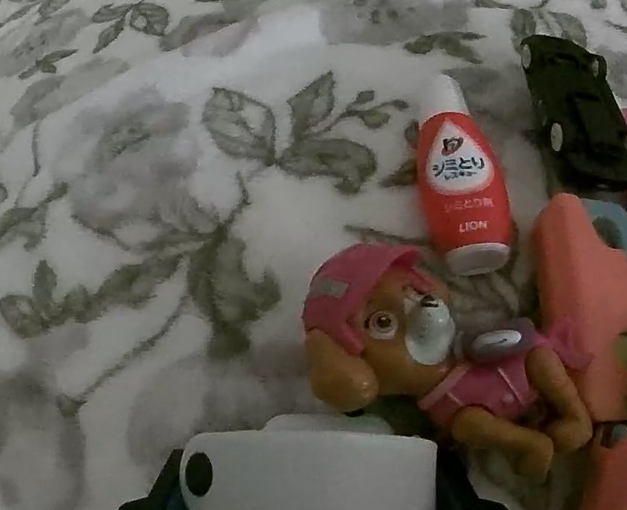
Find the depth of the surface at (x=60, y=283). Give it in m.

0.154 metres

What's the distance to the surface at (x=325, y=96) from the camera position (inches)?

6.9 inches

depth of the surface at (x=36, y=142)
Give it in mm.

181 millimetres

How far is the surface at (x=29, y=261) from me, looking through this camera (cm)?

16.0 centimetres

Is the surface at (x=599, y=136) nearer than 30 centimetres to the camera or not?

yes

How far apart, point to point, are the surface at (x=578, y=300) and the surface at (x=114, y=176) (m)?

0.166 metres

